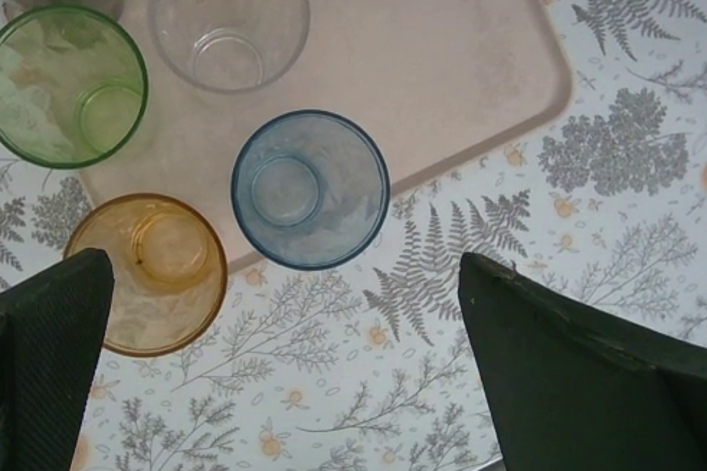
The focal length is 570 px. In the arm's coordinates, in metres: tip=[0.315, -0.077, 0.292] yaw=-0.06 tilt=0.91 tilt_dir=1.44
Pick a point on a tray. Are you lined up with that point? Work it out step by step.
Tray: pixel (432, 46)
Spot straight below the gripper: (262, 238)
Error right in the image ≈ 0.139 m
Error up in the image ≈ 0.144 m
Image right, in the arm's axes = (cos(yaw), sin(yaw)) = (cos(-0.06), sin(-0.06)) = (0.998, -0.060)
Image up, in the arm's axes = (-sin(yaw), cos(yaw)) = (0.060, 0.998)
Move = error right × image right + error up × image up = 0.139 × (0.998, -0.060) + 0.144 × (0.060, 0.998) = (0.147, 0.135) m
Target = tip + move = (0.315, -0.077) + (0.147, 0.135) = (0.462, 0.058) m
Distance to move = √(0.147² + 0.135²) = 0.200 m
Lined up (within 0.02 m)? 0.200 ≥ 0.02, so no
